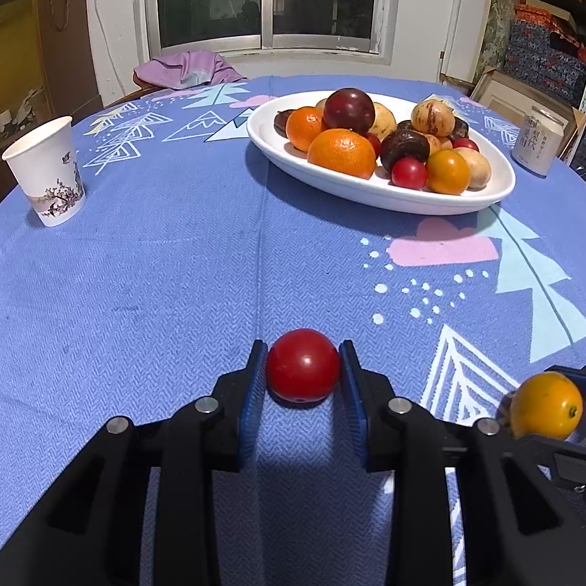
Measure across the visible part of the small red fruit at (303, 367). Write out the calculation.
Actual span ~ 3.1 cm
Edges: (303, 328), (303, 405)
Apparent span = 405 - 328 = 77 px
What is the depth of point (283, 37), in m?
1.053
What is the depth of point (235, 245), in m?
0.180
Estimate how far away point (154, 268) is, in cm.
16.6
